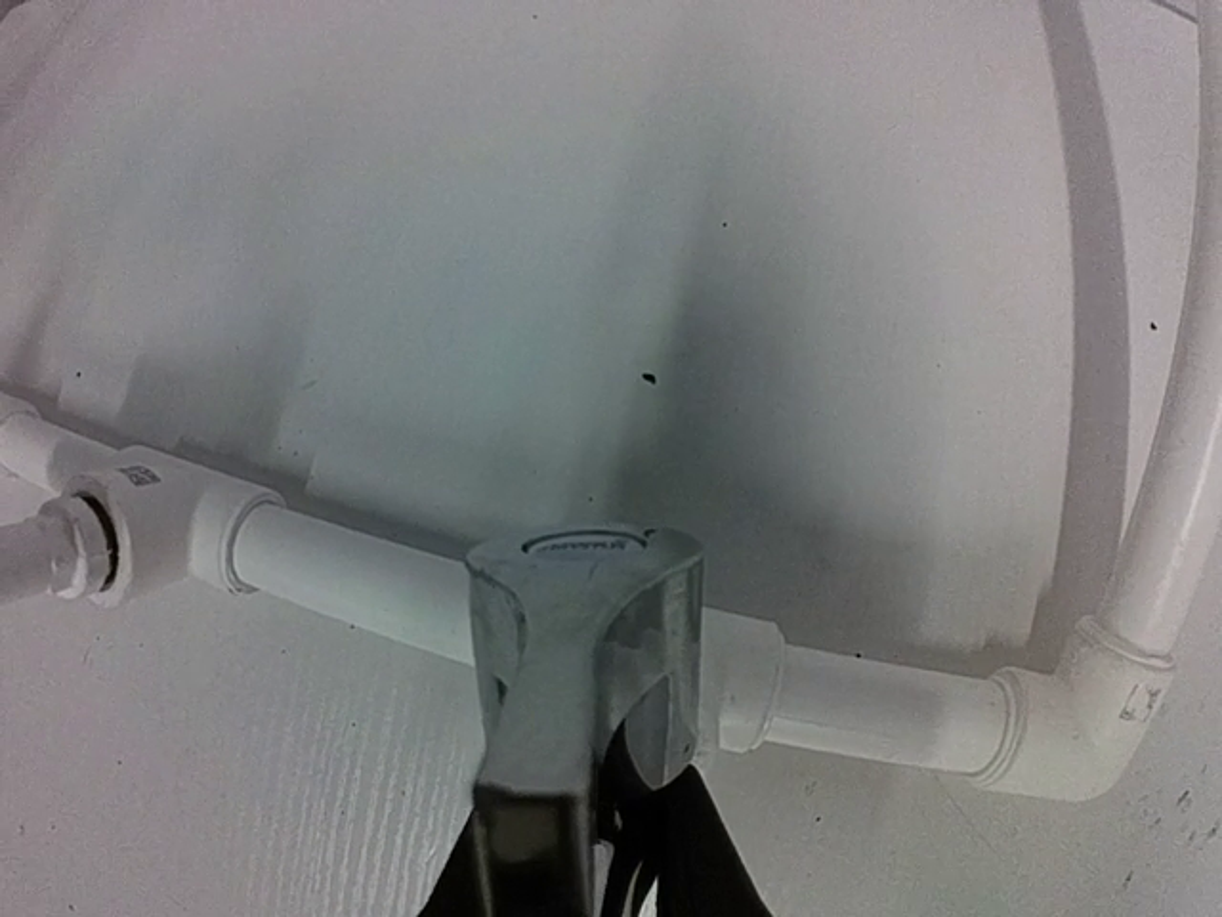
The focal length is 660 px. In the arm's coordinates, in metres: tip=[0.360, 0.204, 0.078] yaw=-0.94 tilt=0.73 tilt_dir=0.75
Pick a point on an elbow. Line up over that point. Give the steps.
Elbow: pixel (1079, 709)
Where the gripper would land: (611, 789)
Error right in the picture ≈ 0.113 m
Error up in the picture ≈ -0.002 m
Picture right, in the arm's axes = (cos(yaw), sin(yaw)) = (cos(-0.94), sin(-0.94)) = (0.590, -0.808)
Picture up, in the arm's axes = (-sin(yaw), cos(yaw)) = (0.808, 0.590)
Move = error right · picture right + error up · picture up = 0.113 · (0.590, -0.808) + (-0.002) · (0.808, 0.590) = (0.065, -0.092) m
New position = tip + move = (0.360, 0.204) + (0.065, -0.092) = (0.425, 0.112) m
Length of the move = √(0.065² + (-0.092)²) = 0.113 m
Lined up before the move (within 0.02 m)? 0.113 ≥ 0.02, so no
